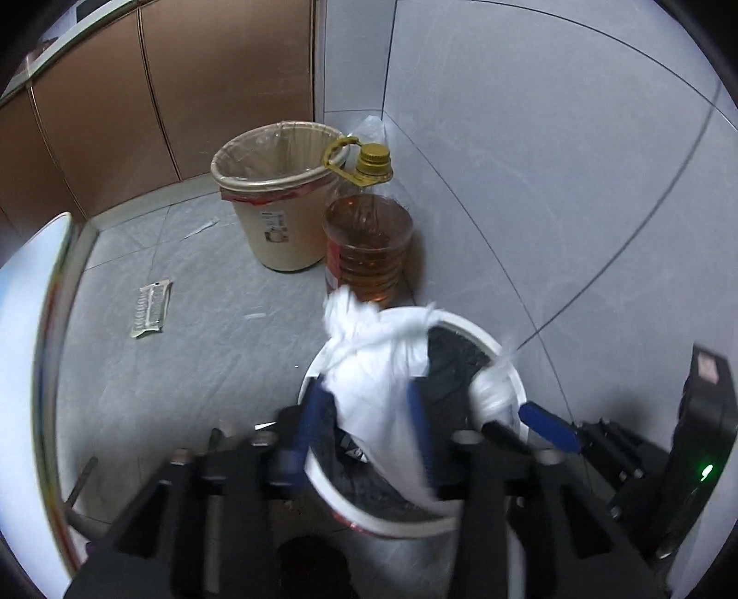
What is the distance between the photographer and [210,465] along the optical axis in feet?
0.221

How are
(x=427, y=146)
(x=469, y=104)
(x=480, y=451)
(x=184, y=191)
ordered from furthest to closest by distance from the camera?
(x=184, y=191)
(x=427, y=146)
(x=469, y=104)
(x=480, y=451)

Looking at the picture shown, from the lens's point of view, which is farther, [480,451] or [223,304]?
[223,304]

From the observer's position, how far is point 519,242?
0.276 meters

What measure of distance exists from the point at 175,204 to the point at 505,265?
0.991 metres

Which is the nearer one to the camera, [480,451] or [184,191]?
[480,451]

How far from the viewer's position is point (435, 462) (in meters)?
0.071

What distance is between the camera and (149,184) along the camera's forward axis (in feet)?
2.148

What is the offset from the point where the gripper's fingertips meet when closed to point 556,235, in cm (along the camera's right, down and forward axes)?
(18.3, -10.6, 8.8)

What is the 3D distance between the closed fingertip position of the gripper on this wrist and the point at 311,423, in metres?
0.042

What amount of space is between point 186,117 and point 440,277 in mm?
795

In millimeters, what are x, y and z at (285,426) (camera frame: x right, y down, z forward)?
(-27, 39, 87)

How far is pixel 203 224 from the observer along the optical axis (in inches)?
28.54

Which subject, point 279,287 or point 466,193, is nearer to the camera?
point 466,193

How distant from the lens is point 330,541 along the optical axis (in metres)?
0.359

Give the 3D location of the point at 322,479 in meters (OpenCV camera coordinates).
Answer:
(-0.038, 0.152, 0.220)

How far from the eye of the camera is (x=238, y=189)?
1.346 ft

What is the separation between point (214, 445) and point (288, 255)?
421 millimetres

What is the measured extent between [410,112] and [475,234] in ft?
0.934

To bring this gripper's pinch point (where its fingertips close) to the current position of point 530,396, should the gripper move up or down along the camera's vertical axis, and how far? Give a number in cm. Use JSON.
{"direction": "down", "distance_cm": 7.0}

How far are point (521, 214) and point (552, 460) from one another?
271 mm

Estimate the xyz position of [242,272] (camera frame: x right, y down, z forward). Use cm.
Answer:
(-30.1, -9.4, 64.6)

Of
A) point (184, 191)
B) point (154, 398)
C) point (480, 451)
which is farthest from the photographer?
point (184, 191)

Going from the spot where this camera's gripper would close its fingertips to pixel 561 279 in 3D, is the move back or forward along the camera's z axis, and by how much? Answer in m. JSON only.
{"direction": "forward", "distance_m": 0.096}

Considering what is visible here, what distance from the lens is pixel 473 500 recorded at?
0.054m

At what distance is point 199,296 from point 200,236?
21.6 centimetres

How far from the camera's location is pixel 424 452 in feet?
0.254
